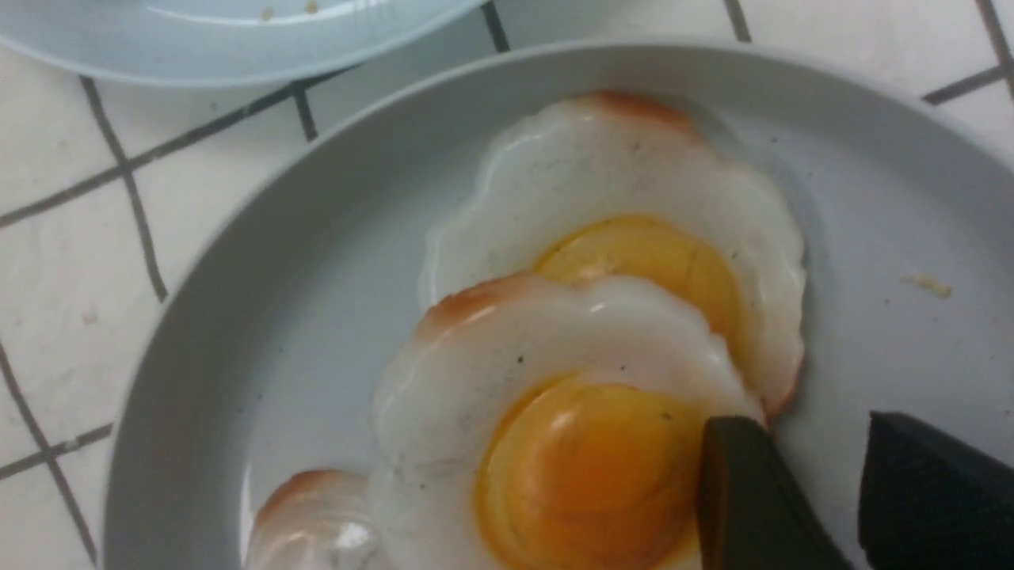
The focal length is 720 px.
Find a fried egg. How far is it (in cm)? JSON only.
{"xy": [611, 196], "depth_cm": 13.0}
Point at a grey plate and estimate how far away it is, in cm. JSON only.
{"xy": [294, 311], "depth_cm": 14.4}
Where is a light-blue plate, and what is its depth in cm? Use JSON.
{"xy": [153, 42], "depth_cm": 14.4}
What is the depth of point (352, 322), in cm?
14.5
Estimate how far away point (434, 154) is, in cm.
13.2
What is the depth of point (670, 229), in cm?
13.1
